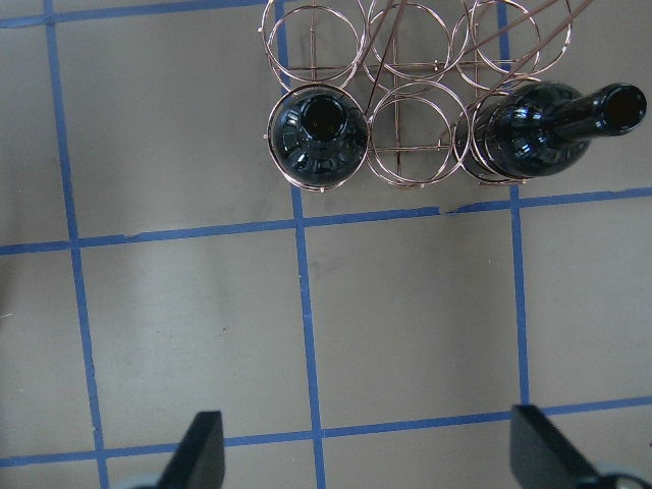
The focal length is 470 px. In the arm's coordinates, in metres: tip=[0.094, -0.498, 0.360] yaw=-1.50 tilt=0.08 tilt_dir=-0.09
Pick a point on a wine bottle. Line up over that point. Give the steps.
Wine bottle: pixel (540, 127)
Spot straight below the gripper: (336, 290)
Gap right in the picture ≈ 0.142 m
Gap up in the picture ≈ 0.135 m
Picture right, in the arm's axes = (cos(yaw), sin(yaw)) = (cos(-1.50), sin(-1.50)) = (0.071, -0.997)
Picture up, in the arm's axes = (-sin(yaw), cos(yaw)) = (0.997, 0.071)
Move = gap right · picture right + gap up · picture up = 0.142 · (0.071, -0.997) + 0.135 · (0.997, 0.071) = (0.145, -0.132) m
New position = tip + move = (0.094, -0.498) + (0.145, -0.132) = (0.239, -0.630) m
Length of the move = √(0.145² + (-0.132)²) = 0.196 m
Lined up before the move (within 0.02 m)? 0.196 ≥ 0.02, so no
